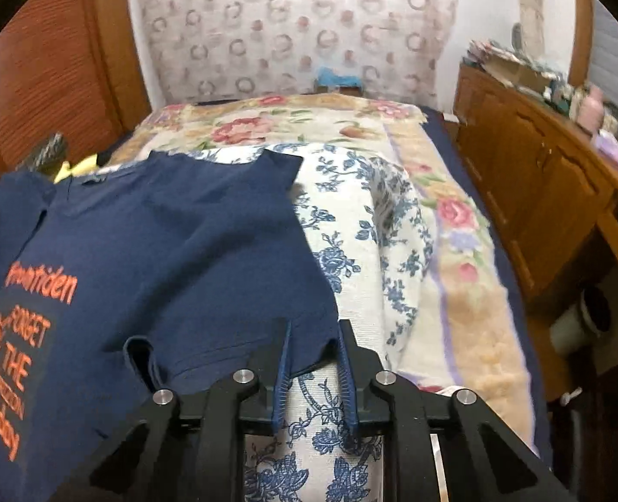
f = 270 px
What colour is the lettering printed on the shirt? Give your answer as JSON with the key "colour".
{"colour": "orange"}
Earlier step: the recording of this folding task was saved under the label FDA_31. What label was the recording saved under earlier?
It was FDA_31.
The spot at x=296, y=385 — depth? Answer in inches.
Somewhere near 4.4 inches.
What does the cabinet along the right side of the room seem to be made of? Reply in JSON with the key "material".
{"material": "wood"}
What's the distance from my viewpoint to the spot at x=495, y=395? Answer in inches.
11.5 inches, roughly.
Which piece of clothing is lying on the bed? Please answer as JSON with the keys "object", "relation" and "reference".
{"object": "shirt", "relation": "on", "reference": "bed"}
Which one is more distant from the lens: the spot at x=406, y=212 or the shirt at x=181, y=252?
The farther one is the spot at x=406, y=212.
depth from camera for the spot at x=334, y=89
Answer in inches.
Estimated at 58.3 inches.
